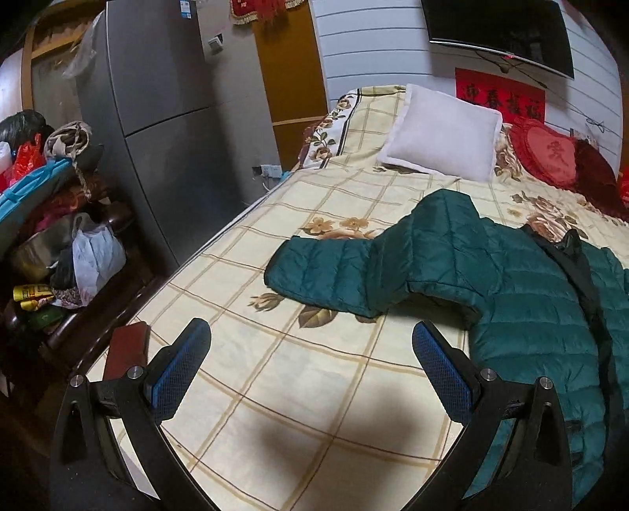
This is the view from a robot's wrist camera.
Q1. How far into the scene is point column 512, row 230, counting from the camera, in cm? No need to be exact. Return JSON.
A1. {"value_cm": 33}

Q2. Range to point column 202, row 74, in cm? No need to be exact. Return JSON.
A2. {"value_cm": 89}

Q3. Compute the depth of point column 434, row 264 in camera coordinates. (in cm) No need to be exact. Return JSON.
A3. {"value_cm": 22}

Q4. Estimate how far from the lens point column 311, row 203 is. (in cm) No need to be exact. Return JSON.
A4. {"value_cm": 55}

